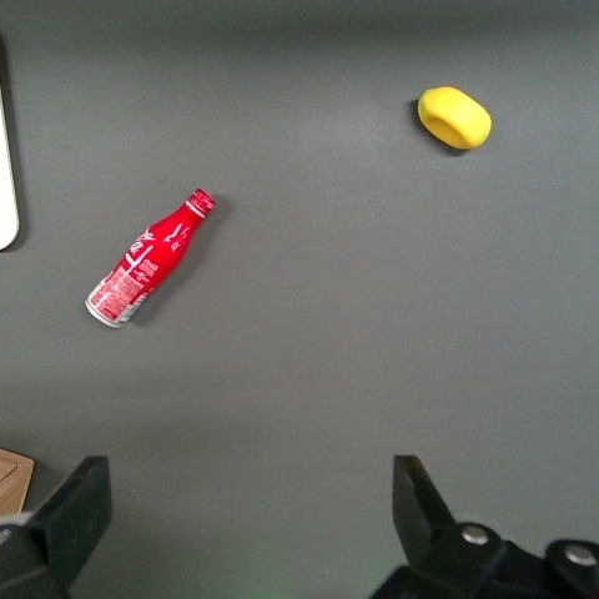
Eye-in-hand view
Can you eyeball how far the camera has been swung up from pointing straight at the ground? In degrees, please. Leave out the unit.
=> 9
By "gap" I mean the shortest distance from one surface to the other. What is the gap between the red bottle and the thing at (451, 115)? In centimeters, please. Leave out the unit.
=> 24.6
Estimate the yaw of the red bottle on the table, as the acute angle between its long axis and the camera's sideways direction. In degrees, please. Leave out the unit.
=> 47
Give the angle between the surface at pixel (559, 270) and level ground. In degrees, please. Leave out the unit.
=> 0
